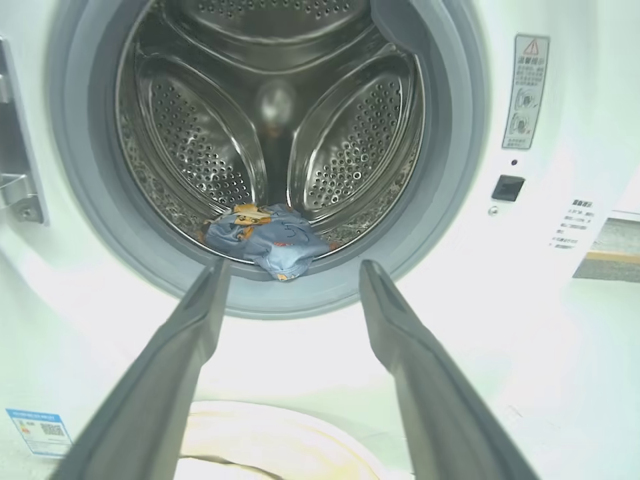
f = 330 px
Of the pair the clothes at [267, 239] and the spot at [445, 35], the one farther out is the clothes at [267, 239].
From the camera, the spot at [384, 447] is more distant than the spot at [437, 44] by 23 cm.
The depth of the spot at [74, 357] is 32 cm.
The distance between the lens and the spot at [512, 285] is 31 cm.
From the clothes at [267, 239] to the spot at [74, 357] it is 24 cm.
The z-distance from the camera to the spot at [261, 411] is 37 cm.
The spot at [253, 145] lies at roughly 58 cm from the camera.
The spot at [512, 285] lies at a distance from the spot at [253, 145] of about 46 cm.
